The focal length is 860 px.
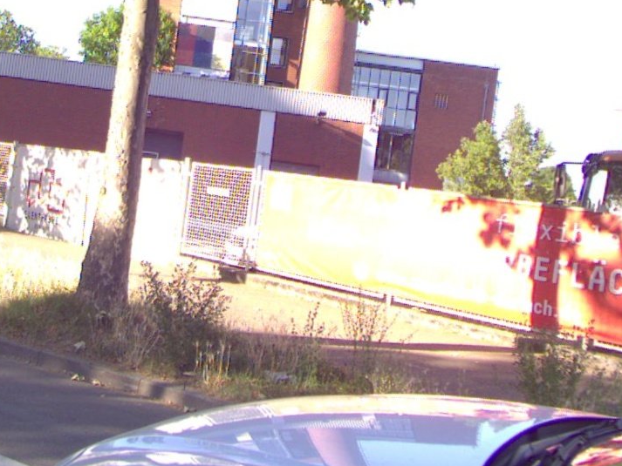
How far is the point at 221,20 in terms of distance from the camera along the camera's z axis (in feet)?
175

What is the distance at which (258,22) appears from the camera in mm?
62422

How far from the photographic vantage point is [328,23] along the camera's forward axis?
180ft

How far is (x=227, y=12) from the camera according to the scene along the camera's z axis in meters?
53.5

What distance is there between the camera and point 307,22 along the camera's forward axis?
55822mm

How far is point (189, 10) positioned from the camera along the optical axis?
53.0 meters
